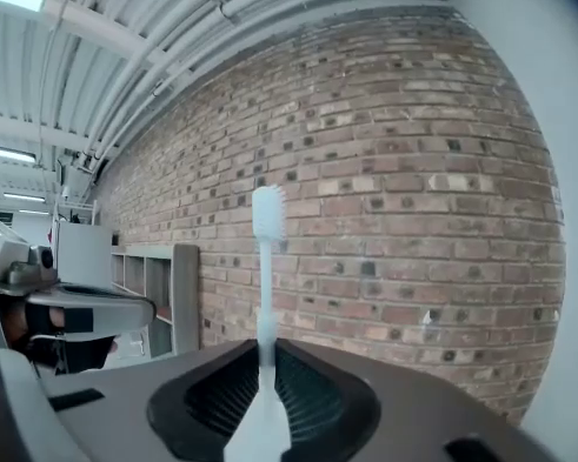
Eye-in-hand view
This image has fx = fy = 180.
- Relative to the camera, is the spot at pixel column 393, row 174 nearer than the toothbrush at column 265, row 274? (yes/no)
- no
